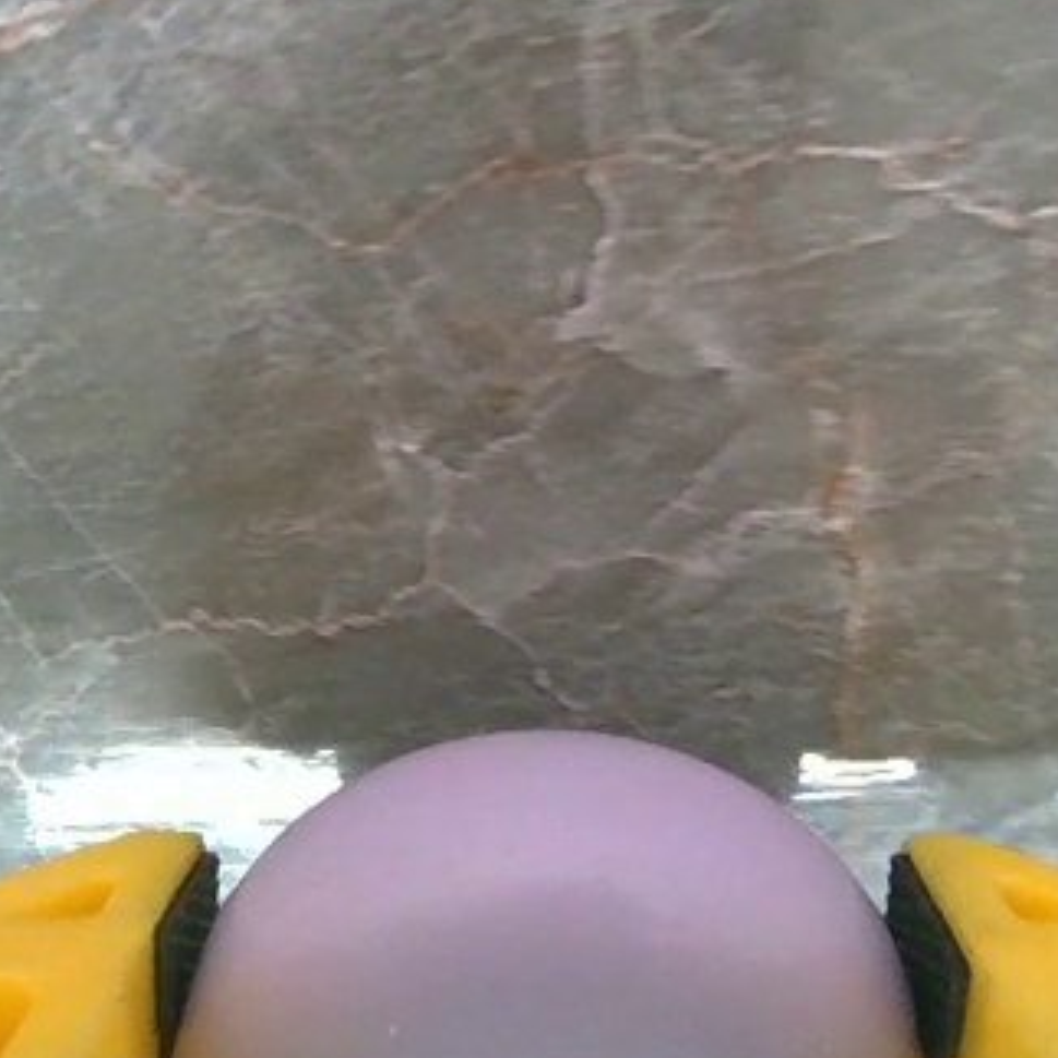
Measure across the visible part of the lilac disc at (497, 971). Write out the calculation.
Physical size ≈ 4.4 cm
Endpoints: (201, 971), (905, 971)
Size in the image = 905 − 201 = 704 px
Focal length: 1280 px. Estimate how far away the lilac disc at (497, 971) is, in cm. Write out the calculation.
Depth = focal length × physical size ÷ size in the image = 1280 × 4.4 ÷ 704 = 8.0 cm
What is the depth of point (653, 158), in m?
0.092
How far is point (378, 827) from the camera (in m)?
0.079
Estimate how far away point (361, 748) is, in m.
0.107
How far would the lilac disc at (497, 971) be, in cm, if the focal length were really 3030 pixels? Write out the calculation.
Depth = focal length × physical size ÷ size in the image = 3030 × 4.4 ÷ 704 = 18.9 cm
